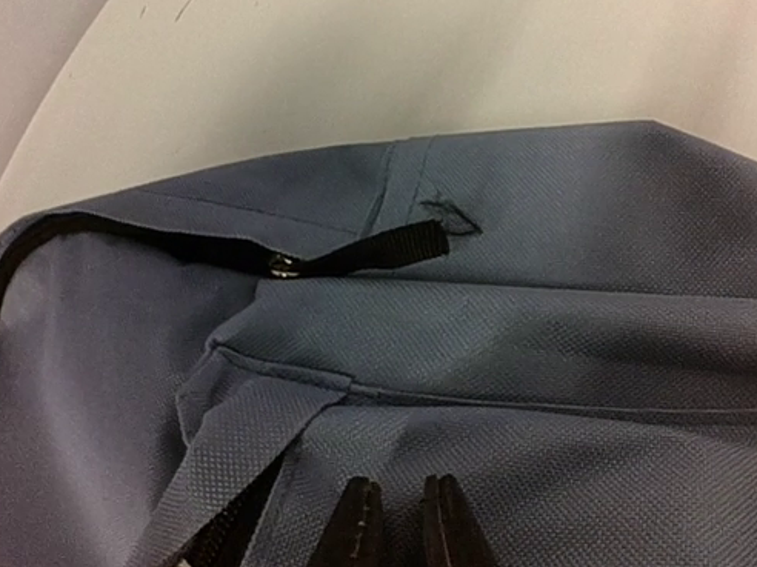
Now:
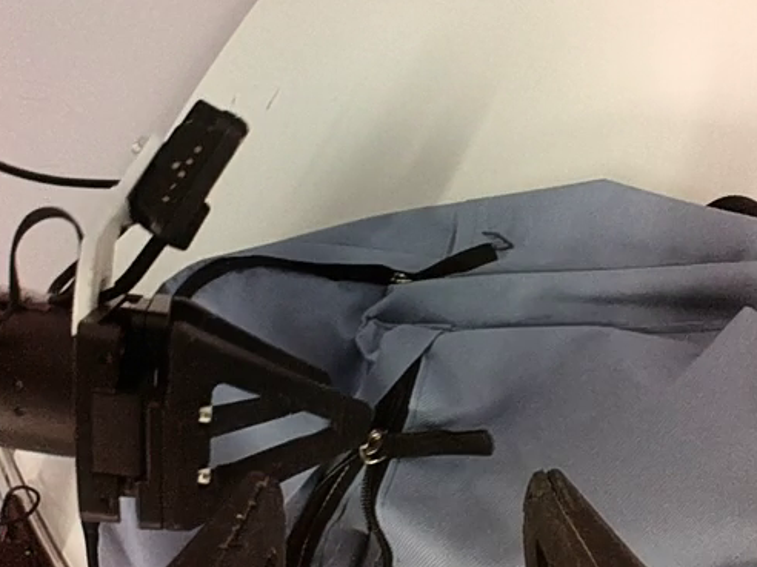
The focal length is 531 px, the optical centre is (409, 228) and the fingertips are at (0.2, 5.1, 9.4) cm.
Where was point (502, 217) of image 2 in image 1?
[465, 173]
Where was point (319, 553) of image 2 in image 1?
out of view
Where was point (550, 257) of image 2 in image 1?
[545, 258]
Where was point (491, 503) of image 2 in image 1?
out of view
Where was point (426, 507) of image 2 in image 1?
out of view
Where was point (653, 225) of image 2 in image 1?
[732, 214]
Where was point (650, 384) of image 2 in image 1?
[730, 563]
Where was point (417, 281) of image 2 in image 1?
[306, 280]
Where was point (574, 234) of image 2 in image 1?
[593, 217]
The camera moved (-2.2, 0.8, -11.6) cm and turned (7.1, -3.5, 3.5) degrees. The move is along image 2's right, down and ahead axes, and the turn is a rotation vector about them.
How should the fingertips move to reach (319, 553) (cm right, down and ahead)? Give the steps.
Same point in image 1: out of view, so can't triangulate
Depth by eye ≈ 19.1 cm
Right of the camera ≈ -3.8 cm
Down from the camera ≈ 13.6 cm
Offset = (right, down, depth) − fingertips = (-3.8, 13.6, 19.1) − (0.2, 5.1, 9.4) = (-4.0, 8.5, 9.7) cm
Between the fingers? no
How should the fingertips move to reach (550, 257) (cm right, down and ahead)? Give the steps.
Same point in image 1: (545, 258)
Lens distortion: small
Without the rotation = (545, 258) rotated by (-7.1, 3.5, -3.5) degrees = (586, 316)
Shift in y = 316 − 257 = 59 px
Pixels from centre = 316 − 228 = 88 px
Depth = (focal length × move down − pixels from centre × move ahead) ÷ shift = (531 × 0.8 − 88 × (-11.6)) ÷ 59 = (424.8 − (-1020.8)) ÷ 59 = 1445.6 ÷ 59 = 24.5 cm
Right of the camera = (x − centre x) × depth ÷ focal length = (550 − 409) × 24.5 ÷ 531 = 6.5 cm
Down from the camera = (y − centre y) × depth ÷ focal length = (257 − 228) × 24.5 ÷ 531 = 1.3 cm
Offset = (right, down, depth) − fingertips = (6.5, 1.3, 24.5) − (0.2, 5.1, 9.4) = (6.3, -3.8, 15.1) cm
Between the fingers? no
